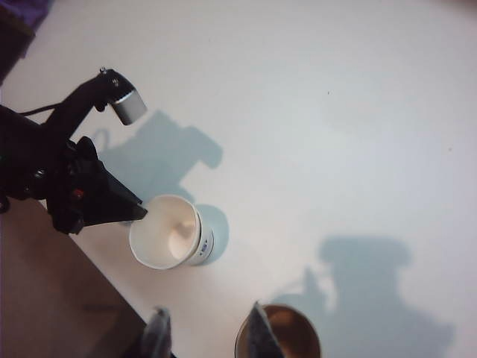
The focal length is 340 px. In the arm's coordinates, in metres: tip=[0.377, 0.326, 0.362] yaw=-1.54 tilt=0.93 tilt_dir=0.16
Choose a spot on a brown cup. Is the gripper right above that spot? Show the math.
Brown cup: at (292, 328)
Where the gripper would land: (285, 311)
Error right in the image ≈ 0.007 m
Error up in the image ≈ -0.016 m
Image right, in the arm's axes = (cos(yaw), sin(yaw)) = (cos(-1.54), sin(-1.54)) = (0.031, -1.000)
Image up, in the arm's axes = (-sin(yaw), cos(yaw)) = (1.000, 0.031)
Move = error right * image right + error up * image up = 0.007 * (0.031, -1.000) + (-0.016) * (1.000, 0.031) = (-0.016, -0.007) m
New position = tip + move = (0.377, 0.326) + (-0.016, -0.007) = (0.361, 0.319) m
Length of the move = sqrt((-0.016)^2 + (-0.007)^2) = 0.017 m
Lined up (within 0.02 m)? 0.017 < 0.02, so yes
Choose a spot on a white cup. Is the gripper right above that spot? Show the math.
White cup: at (173, 236)
Where the gripper would land: (285, 311)
Error right in the image ≈ -0.136 m
Error up in the image ≈ 0.084 m
Image right, in the arm's axes = (cos(yaw), sin(yaw)) = (cos(-1.54), sin(-1.54)) = (0.031, -1.000)
Image up, in the arm's axes = (-sin(yaw), cos(yaw)) = (1.000, 0.031)
Move = error right * image right + error up * image up = -0.136 * (0.031, -1.000) + 0.084 * (1.000, 0.031) = (0.080, 0.139) m
New position = tip + move = (0.377, 0.326) + (0.080, 0.139) = (0.457, 0.465) m
Length of the move = sqrt(0.080^2 + 0.139^2) = 0.160 m
Lined up (within 0.02 m)? 0.160 >= 0.02, so no
